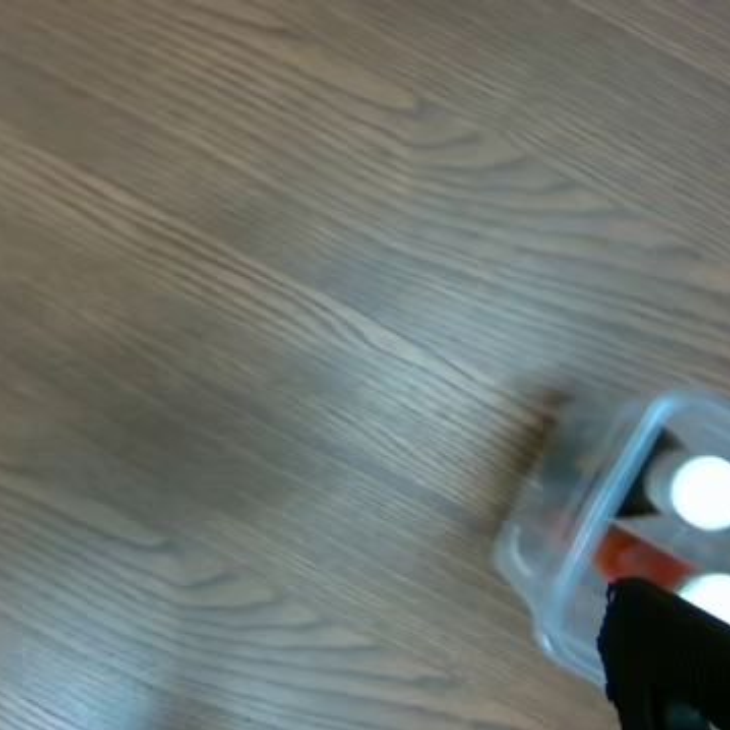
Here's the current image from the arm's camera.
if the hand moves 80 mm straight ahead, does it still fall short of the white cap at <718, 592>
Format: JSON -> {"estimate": true}
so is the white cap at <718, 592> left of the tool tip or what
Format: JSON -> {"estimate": false}
